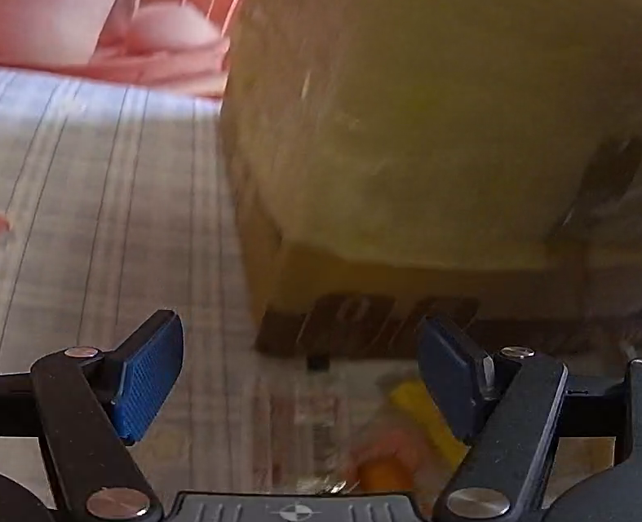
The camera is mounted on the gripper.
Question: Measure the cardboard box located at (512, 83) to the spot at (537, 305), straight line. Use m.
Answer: Close to 0.129 m.

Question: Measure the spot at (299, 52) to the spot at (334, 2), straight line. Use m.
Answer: Close to 0.033 m.

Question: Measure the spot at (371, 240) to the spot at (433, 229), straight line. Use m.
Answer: Close to 0.023 m.

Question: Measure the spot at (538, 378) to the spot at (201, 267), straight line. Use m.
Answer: Close to 0.227 m.

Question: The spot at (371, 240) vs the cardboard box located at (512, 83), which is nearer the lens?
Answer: The cardboard box located at (512, 83), I think.

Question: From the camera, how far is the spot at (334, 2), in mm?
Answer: 182 mm.

